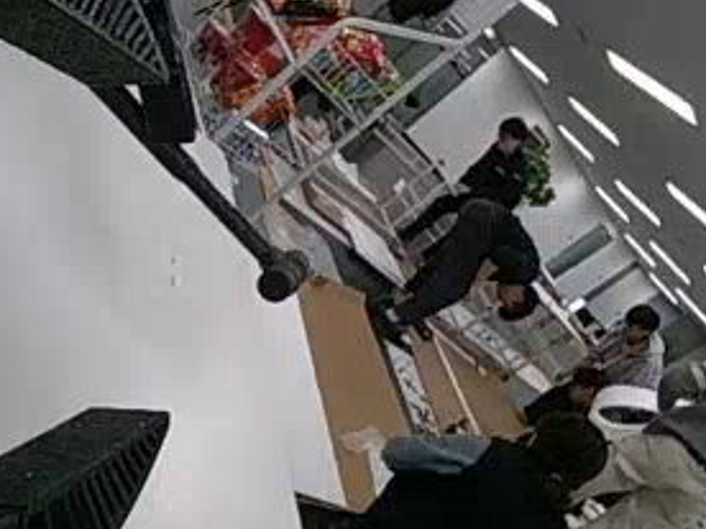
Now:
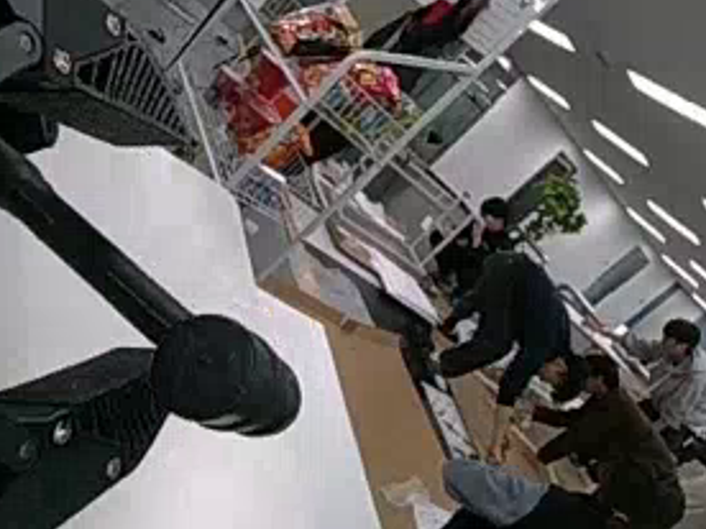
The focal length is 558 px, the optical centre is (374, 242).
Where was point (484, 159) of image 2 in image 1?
[461, 127]
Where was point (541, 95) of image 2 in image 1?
[521, 67]
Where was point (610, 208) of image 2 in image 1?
[578, 185]
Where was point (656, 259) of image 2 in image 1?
[618, 237]
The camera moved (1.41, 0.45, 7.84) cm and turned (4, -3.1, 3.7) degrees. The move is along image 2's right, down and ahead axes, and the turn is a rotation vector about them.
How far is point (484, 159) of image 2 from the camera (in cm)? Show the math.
Match in image 1: (461, 127)
Lens distortion: small
Corrected for the turn = (461, 127) rotated by (-4, 3.1, -3.7) degrees = (485, 160)
Disparity in x = 485 - 484 = 1 px, too small to triangulate
Depth by eye ~ 696.6 cm
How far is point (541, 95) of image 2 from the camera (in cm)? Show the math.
Match in image 1: (521, 67)
Lens distortion: small
Corrected for the turn = (521, 67) rotated by (-4, 3.1, -3.7) degrees = (540, 97)
Disparity in y = 97 - 95 = 2 px, too small to triangulate
Depth by eye ~ 701.2 cm
